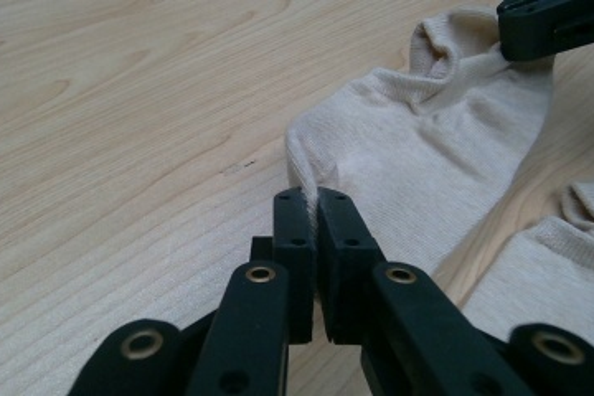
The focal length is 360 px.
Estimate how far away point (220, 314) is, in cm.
6.2
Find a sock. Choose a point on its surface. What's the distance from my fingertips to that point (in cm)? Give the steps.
Where the fingertips would meet: at (304, 222), depth ~ 11.4 cm
Sock: at (416, 141), depth ~ 16.2 cm
Forward = object depth - fingertip depth = 16.2 - 11.4 = 4.8 cm
Right of the fingertips ~ 5.5 cm
Down from the fingertips ~ -3.3 cm
Straight-line distance = sqrt(forward**2 + right**2 + down**2) = sqrt(4.8**2 + 5.5**2 + (-3.3)**2) = 8.0 cm
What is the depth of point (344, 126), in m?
0.157
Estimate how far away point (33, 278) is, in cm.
13.7
